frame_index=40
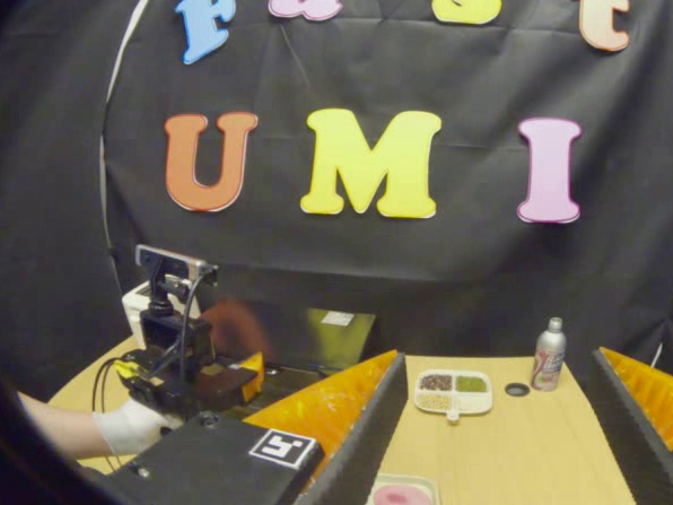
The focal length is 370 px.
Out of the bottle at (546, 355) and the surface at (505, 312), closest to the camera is the bottle at (546, 355).
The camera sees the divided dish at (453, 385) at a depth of 70cm.
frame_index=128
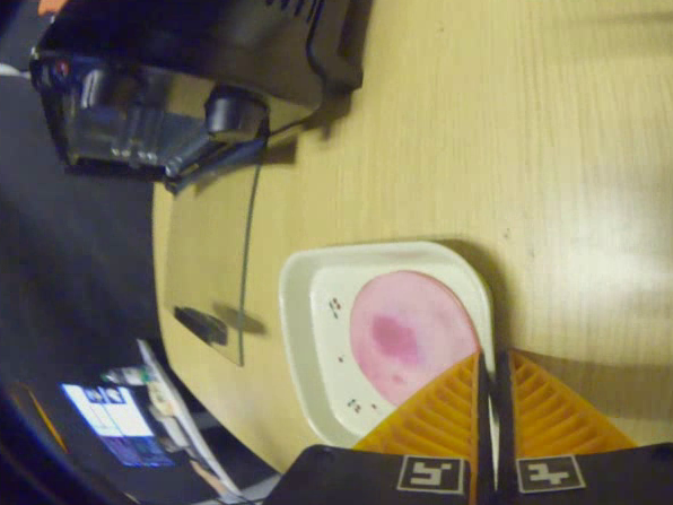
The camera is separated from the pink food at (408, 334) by 17cm.
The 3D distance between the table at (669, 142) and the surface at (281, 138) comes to 26cm.
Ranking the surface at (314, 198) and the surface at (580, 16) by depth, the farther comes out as the surface at (314, 198).
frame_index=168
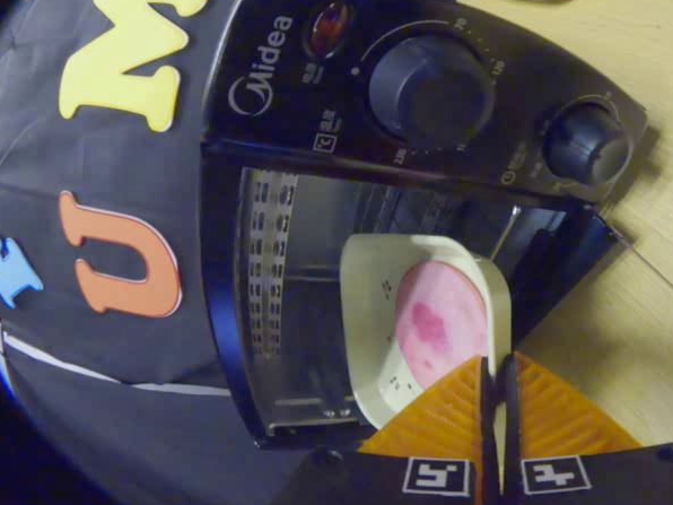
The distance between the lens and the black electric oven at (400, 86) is 8cm.
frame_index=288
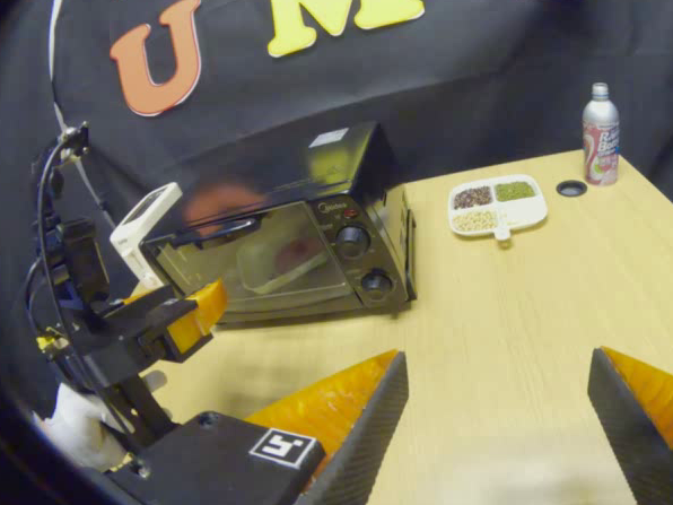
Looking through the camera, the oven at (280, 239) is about 41cm away.
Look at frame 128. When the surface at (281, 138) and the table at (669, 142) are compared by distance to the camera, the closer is the table at (669, 142).
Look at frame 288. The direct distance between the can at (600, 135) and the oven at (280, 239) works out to 51cm.
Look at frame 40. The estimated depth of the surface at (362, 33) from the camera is 88cm.
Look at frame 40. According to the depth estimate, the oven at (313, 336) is 63cm from the camera.
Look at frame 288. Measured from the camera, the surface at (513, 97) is 63cm away.
